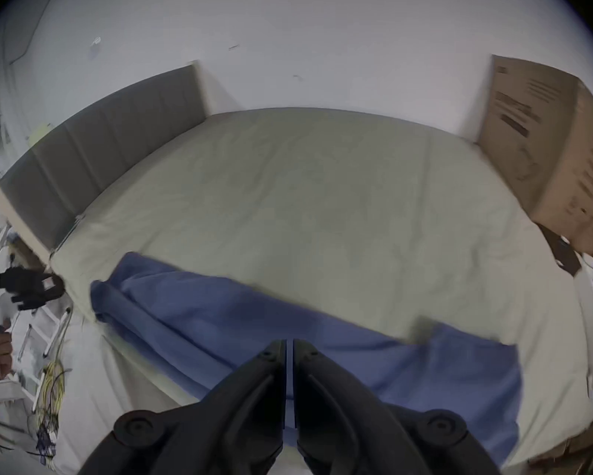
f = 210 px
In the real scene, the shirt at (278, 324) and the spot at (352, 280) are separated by 0.12 metres, point to point.
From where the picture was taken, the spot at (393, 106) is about 0.82 metres away.
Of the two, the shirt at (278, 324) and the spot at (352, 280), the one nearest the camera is the shirt at (278, 324).
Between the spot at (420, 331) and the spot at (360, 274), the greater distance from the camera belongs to the spot at (360, 274).
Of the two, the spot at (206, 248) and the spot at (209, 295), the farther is the spot at (206, 248).
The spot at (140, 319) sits 0.24 metres from the camera.
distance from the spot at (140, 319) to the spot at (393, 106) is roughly 1.18 metres
